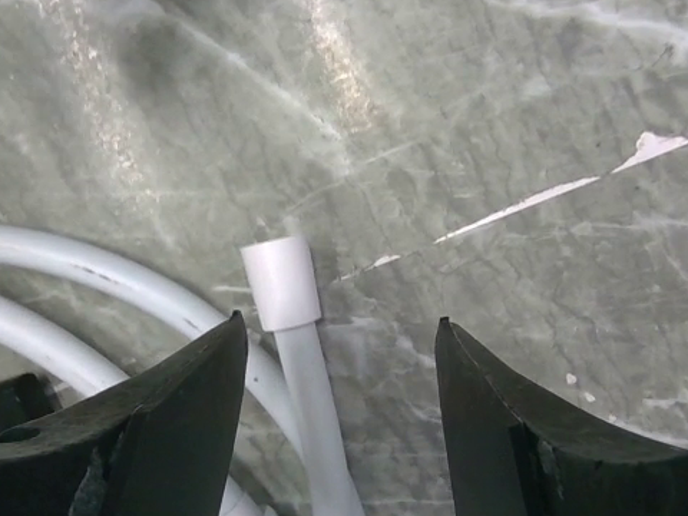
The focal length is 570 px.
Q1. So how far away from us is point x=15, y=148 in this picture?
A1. 20.0 cm

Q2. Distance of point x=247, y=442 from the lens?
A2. 21.3 cm

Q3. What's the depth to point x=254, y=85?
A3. 19.9 cm

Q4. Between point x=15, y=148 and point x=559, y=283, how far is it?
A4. 20.2 cm

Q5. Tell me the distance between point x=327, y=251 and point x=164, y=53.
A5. 8.9 cm

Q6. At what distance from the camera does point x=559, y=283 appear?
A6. 20.8 cm

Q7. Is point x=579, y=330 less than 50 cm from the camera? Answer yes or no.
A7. yes

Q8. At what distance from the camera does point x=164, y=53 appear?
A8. 19.7 cm

